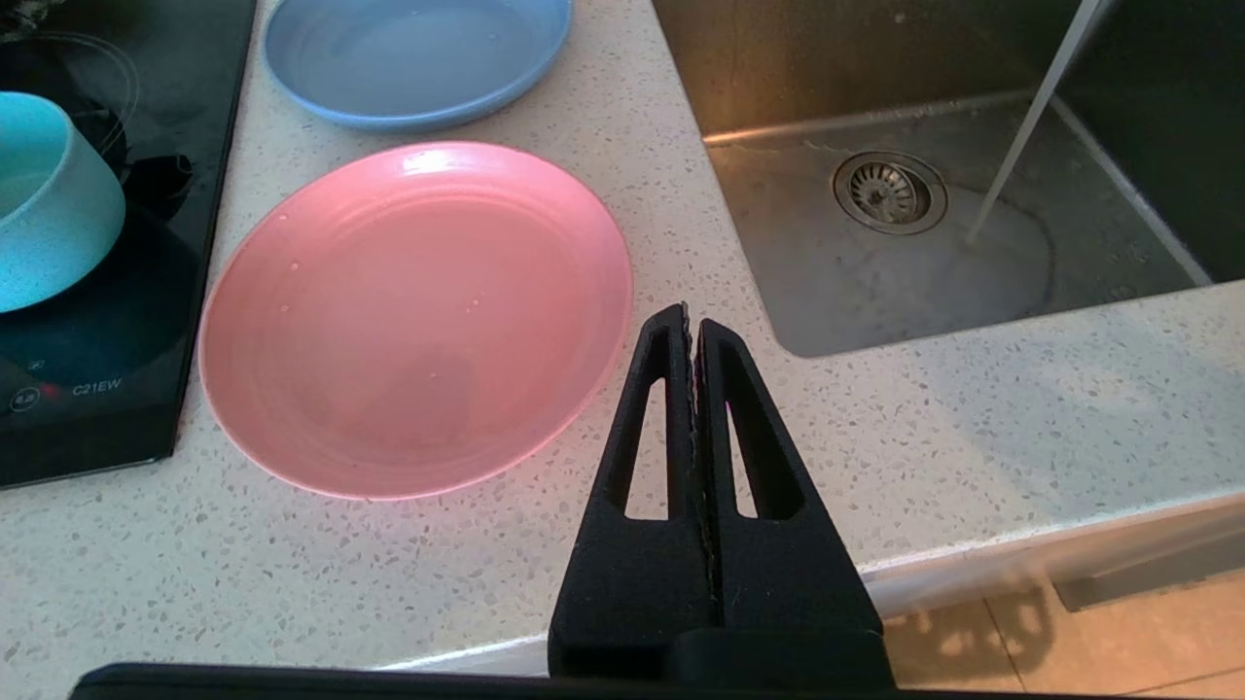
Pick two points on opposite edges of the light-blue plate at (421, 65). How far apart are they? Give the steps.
Physical size ~ 17.2 cm
Edge pixels: (267, 65), (551, 65)
Size in pixels = 551 - 267 = 284 px
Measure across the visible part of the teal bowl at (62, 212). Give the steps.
Physical size ~ 8.8 cm
Edge pixels: (62, 110), (62, 290)
Size in pixels = 290 - 110 = 180 px
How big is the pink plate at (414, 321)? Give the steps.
Physical size ~ 19.7 cm
Edge pixels: (207, 391), (626, 251)
Size in pixels = sqrt((626 - 207)**2 + (391 - 251)**2) = 442 px
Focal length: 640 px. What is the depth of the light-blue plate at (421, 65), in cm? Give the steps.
Distance = focal length * physical size / size in pixels = 640 * 17.2 / 284 = 38.8 cm
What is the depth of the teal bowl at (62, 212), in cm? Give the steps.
Distance = focal length * physical size / size in pixels = 640 * 8.8 / 180 = 31.3 cm
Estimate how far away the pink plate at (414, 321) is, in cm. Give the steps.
Distance = focal length * physical size / size in pixels = 640 * 19.7 / 442 = 28.5 cm
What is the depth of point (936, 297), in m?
0.604
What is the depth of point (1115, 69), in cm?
66.7
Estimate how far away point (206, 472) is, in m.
0.282
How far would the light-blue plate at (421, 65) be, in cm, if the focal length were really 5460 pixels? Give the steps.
Distance = focal length * physical size / size in pixels = 5460 * 17.2 / 284 = 330.7 cm
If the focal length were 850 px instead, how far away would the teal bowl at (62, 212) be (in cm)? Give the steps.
Distance = focal length * physical size / size in pixels = 850 * 8.8 / 180 = 41.6 cm
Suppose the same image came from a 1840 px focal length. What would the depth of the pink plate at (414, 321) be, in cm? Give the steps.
Distance = focal length * physical size / size in pixels = 1840 * 19.7 / 442 = 82.0 cm
